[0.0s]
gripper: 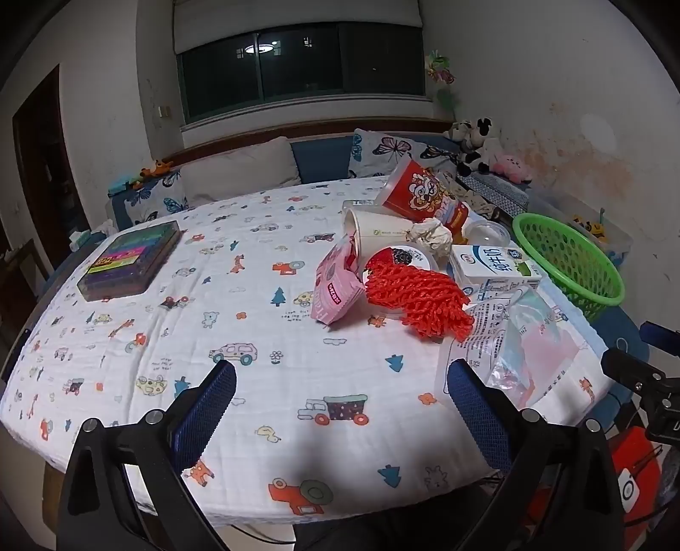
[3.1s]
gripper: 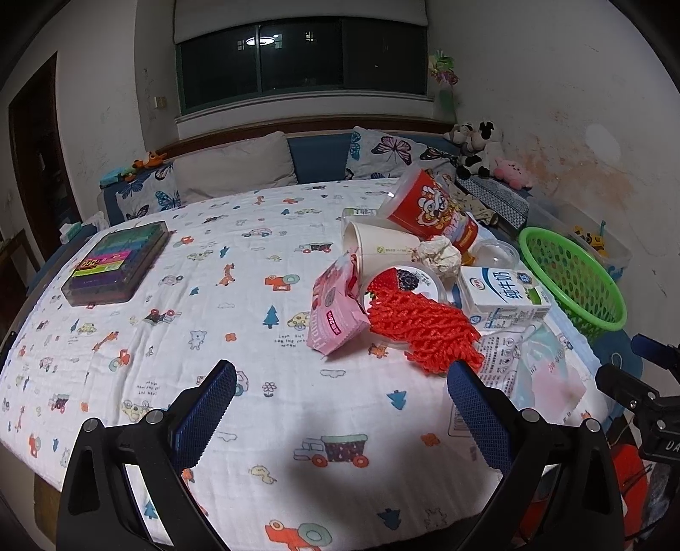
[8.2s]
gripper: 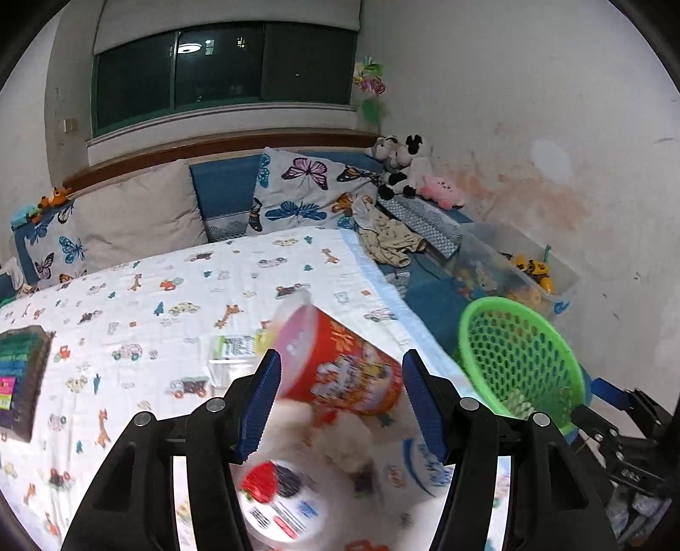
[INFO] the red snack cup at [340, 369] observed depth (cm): 17.4
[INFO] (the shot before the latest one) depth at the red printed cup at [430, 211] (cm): 27.6
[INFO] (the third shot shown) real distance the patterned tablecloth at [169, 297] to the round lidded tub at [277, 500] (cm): 34.2
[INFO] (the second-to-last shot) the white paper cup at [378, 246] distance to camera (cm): 28.5
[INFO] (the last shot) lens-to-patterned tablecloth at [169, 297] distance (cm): 35.7
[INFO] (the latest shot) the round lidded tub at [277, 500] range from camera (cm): 13.9
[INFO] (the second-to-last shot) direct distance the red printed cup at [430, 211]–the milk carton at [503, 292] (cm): 11.9
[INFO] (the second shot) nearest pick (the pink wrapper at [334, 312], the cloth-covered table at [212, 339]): pink wrapper
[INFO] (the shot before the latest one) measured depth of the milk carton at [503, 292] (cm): 23.8
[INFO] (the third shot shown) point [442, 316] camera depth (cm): 80.7
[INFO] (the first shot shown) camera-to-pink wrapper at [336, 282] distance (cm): 24.3
